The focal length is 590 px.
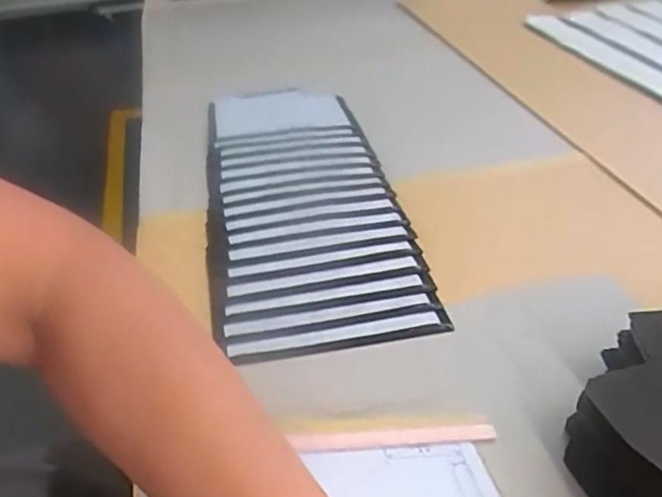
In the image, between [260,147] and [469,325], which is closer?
[469,325]

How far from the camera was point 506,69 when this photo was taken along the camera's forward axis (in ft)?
3.37

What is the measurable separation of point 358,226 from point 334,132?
17.5 centimetres

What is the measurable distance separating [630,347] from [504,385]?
0.08m

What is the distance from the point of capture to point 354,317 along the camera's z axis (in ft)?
1.44

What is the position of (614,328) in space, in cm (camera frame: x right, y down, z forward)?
(18.3, 5.2, 39.5)

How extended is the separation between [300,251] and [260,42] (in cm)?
66.0

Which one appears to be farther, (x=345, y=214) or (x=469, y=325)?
(x=345, y=214)

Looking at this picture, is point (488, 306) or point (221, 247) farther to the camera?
point (221, 247)

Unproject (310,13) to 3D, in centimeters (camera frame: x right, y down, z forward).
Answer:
(-3.3, -37.3, 93.7)

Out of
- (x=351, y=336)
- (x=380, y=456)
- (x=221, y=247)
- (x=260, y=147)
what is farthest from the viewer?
(x=260, y=147)

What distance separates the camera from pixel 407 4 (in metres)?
1.00

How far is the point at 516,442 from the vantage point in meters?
0.36

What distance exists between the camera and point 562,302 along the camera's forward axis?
1.419 ft

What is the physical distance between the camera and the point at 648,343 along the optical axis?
1.213 ft

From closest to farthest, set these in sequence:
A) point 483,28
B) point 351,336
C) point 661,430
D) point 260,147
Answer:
point 661,430
point 351,336
point 260,147
point 483,28

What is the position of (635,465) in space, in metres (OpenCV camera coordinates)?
(0.148, 0.106, 0.299)

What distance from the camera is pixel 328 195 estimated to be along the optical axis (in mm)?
550

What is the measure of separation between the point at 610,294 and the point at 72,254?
1.157 feet

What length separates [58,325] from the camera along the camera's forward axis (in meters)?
0.26

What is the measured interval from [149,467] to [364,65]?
2.805 feet

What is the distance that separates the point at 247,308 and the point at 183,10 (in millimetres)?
858

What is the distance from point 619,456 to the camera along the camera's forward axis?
1.013ft
